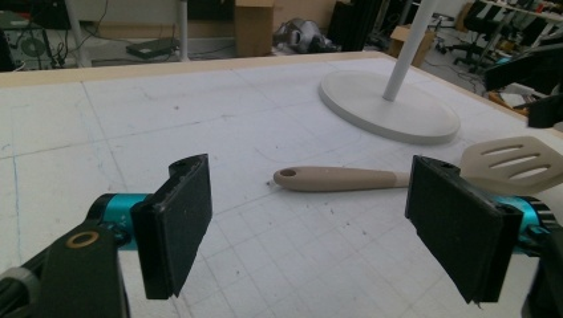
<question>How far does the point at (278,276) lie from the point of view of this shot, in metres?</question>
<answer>Around 0.186 m</answer>
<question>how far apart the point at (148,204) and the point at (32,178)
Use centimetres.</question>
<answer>Around 21.5 cm</answer>
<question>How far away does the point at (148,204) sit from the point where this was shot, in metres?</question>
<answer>Around 0.068 m</answer>
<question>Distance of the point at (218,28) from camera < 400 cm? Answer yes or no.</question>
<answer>Yes</answer>
